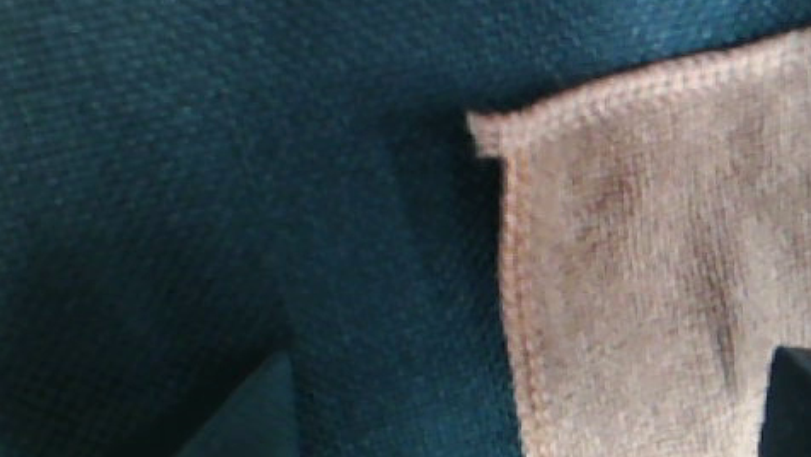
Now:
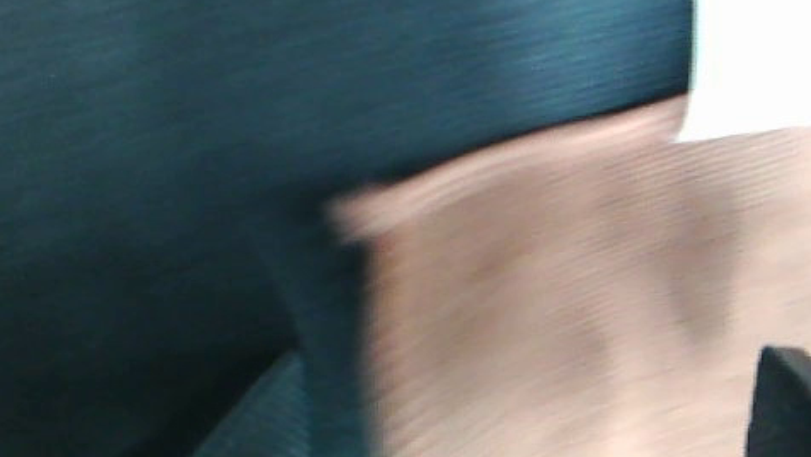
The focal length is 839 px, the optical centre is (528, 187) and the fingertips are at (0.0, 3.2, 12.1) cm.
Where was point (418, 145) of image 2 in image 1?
[555, 68]
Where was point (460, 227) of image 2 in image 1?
[591, 152]
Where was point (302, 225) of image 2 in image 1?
[439, 141]
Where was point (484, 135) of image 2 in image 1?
[623, 59]
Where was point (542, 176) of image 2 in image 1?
[678, 104]
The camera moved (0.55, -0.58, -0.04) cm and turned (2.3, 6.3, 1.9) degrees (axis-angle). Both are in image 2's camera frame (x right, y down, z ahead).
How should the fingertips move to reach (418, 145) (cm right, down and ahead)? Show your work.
In image 1: (555, 68)
Lens distortion: small
Corrected for the turn = (555, 68) rotated by (-2.3, -6.3, -1.9) degrees = (459, 103)
Shift in y = 103 − 145 = -42 px
Pixels from centre = 103 − 187 = -84 px
Depth = (focal length × move down − pixels from centre × move ahead) / shift = (839 × (-0.58) − (-84) × (-0.04)) / (-42) = (-486.62 − 3.36) / (-42) = -489.98 / (-42) = 11.7 cm
Right of the camera = (x − centre x) × depth / focal length = (418 − 528) × 11.7 / 839 = -1.5 cm
Down from the camera = (y − centre y) × depth / focal length = (145 − 187) × 11.7 / 839 = -0.6 cm
Offset = (right, down, depth) − fingertips = (-1.5, -0.6, 11.7) − (0.0, 3.2, 12.1) = (-1.5, -3.8, -0.4) cm
Is that point where the fingertips would close? no
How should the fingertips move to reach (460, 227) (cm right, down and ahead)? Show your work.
In image 1: (591, 152)
Lens distortion: small
Corrected for the turn = (591, 152) rotated by (-2.3, -6.3, -1.9) degrees = (498, 185)
Shift in y = 185 − 227 = -42 px
Pixels from centre = 185 − 187 = -2 px
Depth = (focal length × move down − pixels from centre × move ahead) / shift = (839 × (-0.58) − (-2) × (-0.04)) / (-42) = (-486.62 − 0.08) / (-42) = -486.7 / (-42) = 11.6 cm
Right of the camera = (x − centre x) × depth / focal length = (460 − 528) × 11.6 / 839 = -0.9 cm
Down from the camera = (y − centre y) × depth / focal length = (227 − 187) × 11.6 / 839 = 0.6 cm
Offset = (right, down, depth) − fingertips = (-0.9, 0.6, 11.6) − (0.0, 3.2, 12.1) = (-0.9, -2.6, -0.5) cm
Is that point where the fingertips would close? no
